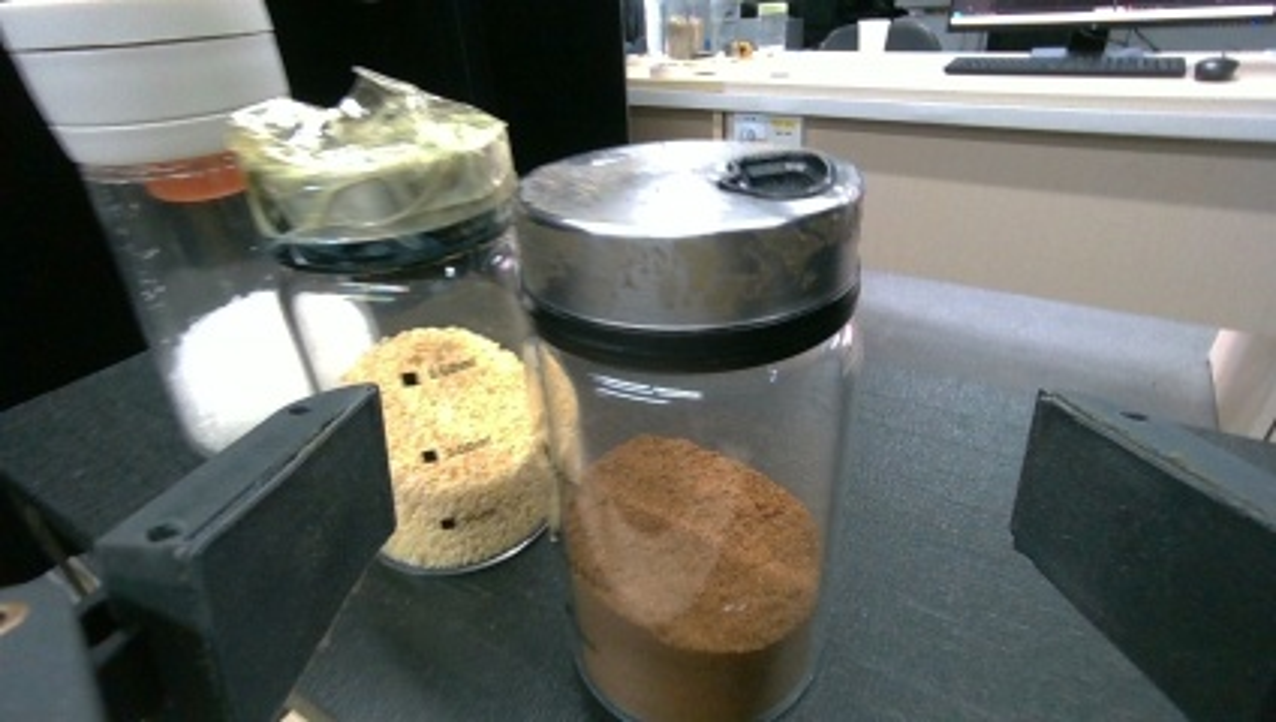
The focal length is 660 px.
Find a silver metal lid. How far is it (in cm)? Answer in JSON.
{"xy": [687, 233], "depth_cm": 8.2}
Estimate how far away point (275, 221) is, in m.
0.131
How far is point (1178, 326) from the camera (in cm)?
186.7
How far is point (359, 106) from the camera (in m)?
0.134
